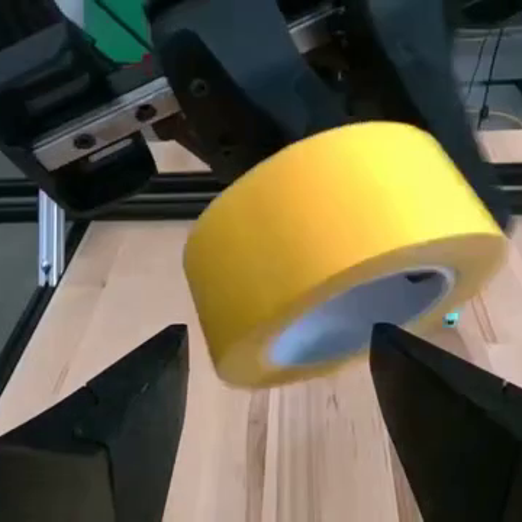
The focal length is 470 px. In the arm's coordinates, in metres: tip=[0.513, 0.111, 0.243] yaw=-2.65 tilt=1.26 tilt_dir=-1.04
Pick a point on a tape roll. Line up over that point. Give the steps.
Tape roll: pixel (348, 247)
Going straight down, the gripper lands at: (290, 342)
Gap right in the image ~ 0.010 m
Gap up in the image ~ -0.015 m, after correcting for the viewing angle (in raw pixels, the point is above the landing spot)
Image right, in the arm's axes = (cos(yaw), sin(yaw)) = (cos(-2.65), sin(-2.65)) = (-0.882, -0.472)
Image up, in the arm's axes = (-sin(yaw), cos(yaw)) = (0.472, -0.882)
Move = gap right * image right + gap up * image up = 0.010 * (-0.882, -0.472) + (-0.015) * (0.472, -0.882) = (-0.016, 0.009) m
Target = tip + move = (0.513, 0.111) + (-0.016, 0.009) = (0.497, 0.120) m
Length of the move = sqrt((-0.016)**2 + 0.009**2) = 0.018 m
Lined up before the move (within 0.02 m)? 0.018 < 0.02, so yes
